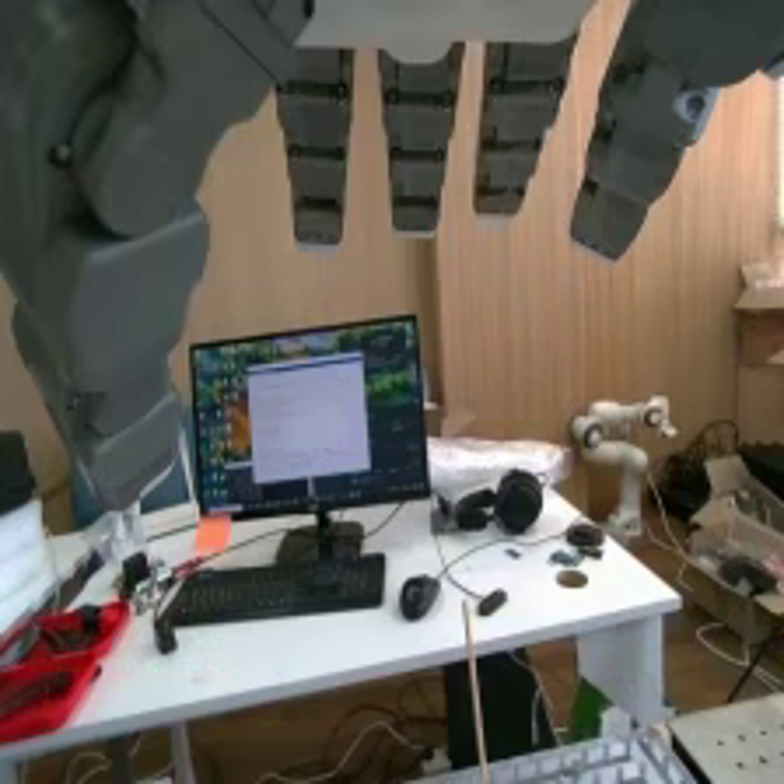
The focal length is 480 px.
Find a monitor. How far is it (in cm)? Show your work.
Position in the image: (313, 421)
Endpoints: (196, 437), (423, 418)
Span in the image = √((423 - 196)² + (437 - 418)²) = 228 px
True span ≈ 53.3 cm
Distance from the camera = focal length × true span / span in the image = 480 × 53.3 / 228 = 112.2 cm
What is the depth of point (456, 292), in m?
2.683
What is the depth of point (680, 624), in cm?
211.9
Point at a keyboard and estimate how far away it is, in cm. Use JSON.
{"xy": [278, 589], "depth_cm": 97.4}
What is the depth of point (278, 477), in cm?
111.8
